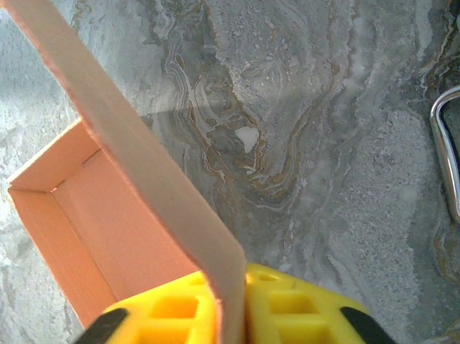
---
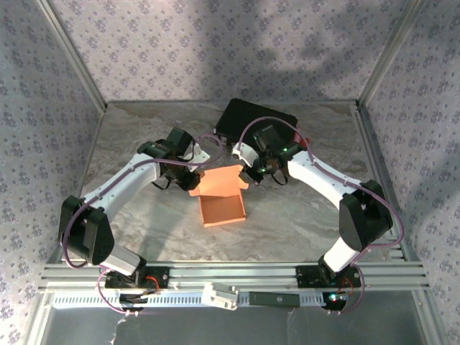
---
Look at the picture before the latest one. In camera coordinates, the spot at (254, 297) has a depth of 0.069 metres.
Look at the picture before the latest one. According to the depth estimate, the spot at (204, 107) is 0.239 metres from the camera.
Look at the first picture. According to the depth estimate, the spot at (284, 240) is 0.211 metres from the camera.
